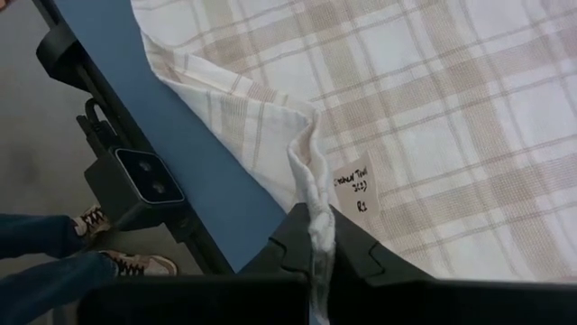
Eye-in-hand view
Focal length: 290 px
farther target (the point at (337, 47), the point at (493, 270)) = the point at (337, 47)
how much farther the point at (133, 72) is than the point at (491, 176) = 47 millimetres
distance from camera to the point at (214, 168) = 218 millimetres
camera depth of the point at (312, 96) = 212 millimetres
